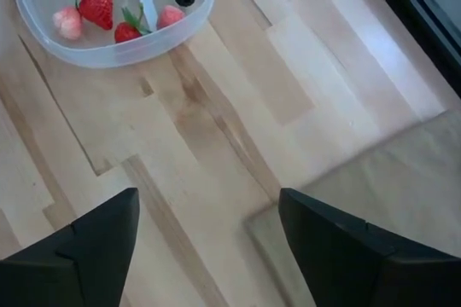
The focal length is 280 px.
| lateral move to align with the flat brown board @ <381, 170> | 17.4 centimetres right |
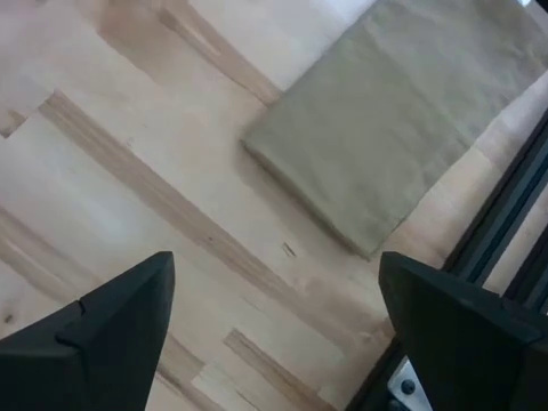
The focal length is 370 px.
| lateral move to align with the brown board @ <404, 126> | 9.9 centimetres right |
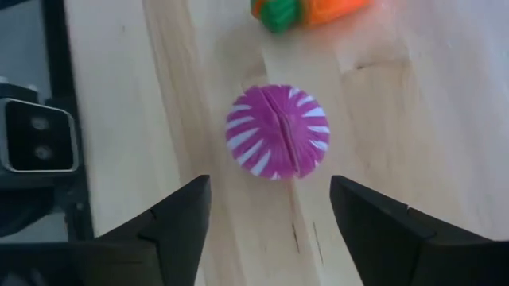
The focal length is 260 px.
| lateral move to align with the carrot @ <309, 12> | 2.2 centimetres right |
